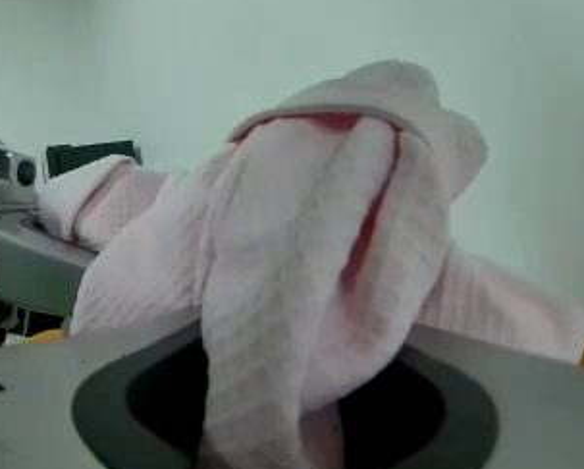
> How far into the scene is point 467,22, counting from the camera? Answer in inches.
13.0 inches
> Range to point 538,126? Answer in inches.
13.0 inches
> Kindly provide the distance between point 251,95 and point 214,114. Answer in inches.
6.9 inches
